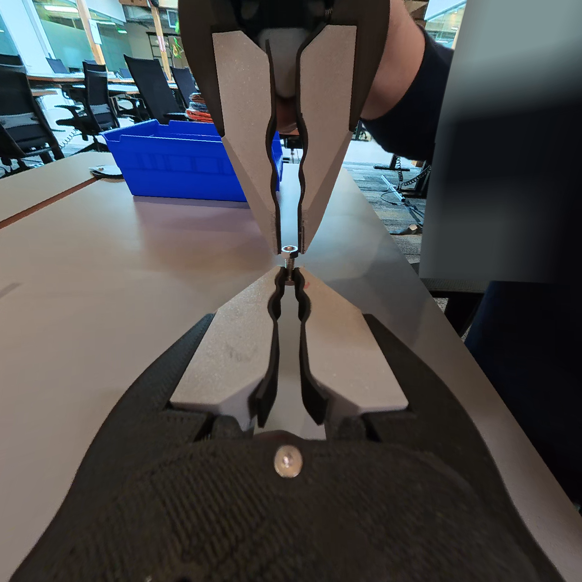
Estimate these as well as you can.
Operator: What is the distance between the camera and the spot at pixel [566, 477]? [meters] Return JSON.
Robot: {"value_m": 0.186}
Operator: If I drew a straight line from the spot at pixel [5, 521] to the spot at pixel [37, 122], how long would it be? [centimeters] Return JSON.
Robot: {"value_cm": 339.2}
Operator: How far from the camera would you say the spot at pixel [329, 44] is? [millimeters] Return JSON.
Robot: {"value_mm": 109}
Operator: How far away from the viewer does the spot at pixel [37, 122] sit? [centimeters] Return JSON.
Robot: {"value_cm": 219.6}
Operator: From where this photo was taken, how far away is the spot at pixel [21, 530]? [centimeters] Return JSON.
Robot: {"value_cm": 12.4}
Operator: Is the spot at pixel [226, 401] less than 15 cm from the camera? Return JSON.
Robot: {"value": true}
